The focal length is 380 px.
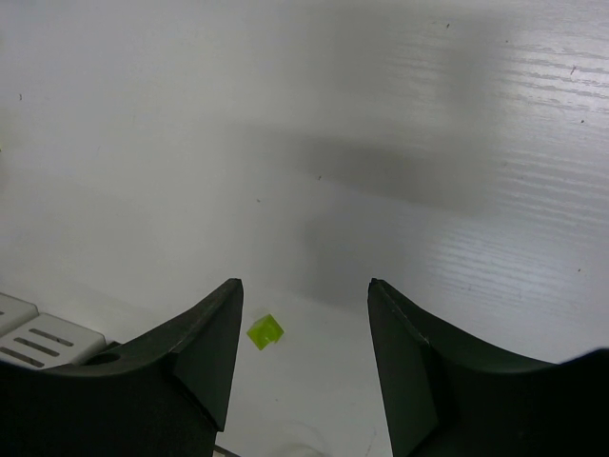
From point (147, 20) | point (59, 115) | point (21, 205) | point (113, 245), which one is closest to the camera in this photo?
point (147, 20)

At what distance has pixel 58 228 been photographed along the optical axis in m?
0.30

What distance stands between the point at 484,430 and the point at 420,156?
0.14m

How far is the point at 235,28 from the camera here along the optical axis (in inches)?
7.34

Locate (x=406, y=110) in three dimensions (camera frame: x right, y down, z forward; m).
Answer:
(0.044, -0.056, 0.172)

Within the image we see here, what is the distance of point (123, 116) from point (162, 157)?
3.5cm

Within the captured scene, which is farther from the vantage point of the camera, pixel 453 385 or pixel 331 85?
pixel 331 85

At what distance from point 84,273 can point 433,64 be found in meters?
0.30

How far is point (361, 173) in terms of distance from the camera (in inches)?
7.50

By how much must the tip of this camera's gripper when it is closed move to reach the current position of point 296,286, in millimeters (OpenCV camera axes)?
(-6, 11, 82)

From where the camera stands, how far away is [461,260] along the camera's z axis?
0.616 feet

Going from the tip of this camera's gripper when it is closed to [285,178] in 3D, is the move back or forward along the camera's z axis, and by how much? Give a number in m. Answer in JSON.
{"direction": "forward", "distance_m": 0.058}

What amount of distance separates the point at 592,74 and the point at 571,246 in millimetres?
72

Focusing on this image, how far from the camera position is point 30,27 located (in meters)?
0.23

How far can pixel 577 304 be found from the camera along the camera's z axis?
0.574 ft

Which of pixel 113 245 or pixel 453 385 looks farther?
pixel 113 245

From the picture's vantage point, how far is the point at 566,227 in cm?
16.5

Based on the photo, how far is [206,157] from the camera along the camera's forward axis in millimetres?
220

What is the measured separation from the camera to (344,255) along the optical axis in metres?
0.21

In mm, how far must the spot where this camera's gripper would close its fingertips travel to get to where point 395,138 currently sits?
84

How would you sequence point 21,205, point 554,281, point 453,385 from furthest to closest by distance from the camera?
1. point 21,205
2. point 554,281
3. point 453,385

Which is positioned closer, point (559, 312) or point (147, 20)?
point (559, 312)

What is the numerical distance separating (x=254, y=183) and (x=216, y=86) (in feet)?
0.18

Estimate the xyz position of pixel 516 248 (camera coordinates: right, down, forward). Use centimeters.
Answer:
(9.7, 0.8, 17.6)

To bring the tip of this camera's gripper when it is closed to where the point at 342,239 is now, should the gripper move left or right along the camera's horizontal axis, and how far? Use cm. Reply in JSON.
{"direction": "right", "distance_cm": 2.0}

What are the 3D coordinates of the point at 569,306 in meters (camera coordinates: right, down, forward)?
(0.123, 0.035, 0.177)

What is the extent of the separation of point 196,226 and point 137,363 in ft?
0.59
